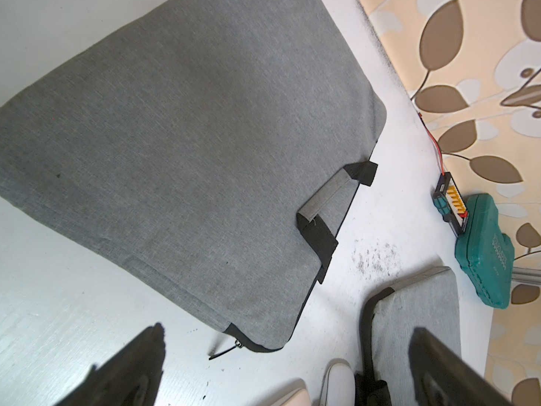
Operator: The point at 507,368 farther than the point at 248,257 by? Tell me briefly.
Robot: It's 0.411 metres deeper.
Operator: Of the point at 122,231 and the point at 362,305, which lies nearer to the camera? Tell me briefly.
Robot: The closer one is the point at 122,231.
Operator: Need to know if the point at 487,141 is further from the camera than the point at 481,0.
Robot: yep
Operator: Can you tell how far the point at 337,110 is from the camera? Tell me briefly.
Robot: I'd estimate 0.332 metres.
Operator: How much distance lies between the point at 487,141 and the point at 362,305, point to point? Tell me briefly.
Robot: About 0.457 metres.
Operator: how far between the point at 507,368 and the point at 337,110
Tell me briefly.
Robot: About 0.868 metres, straight-line.
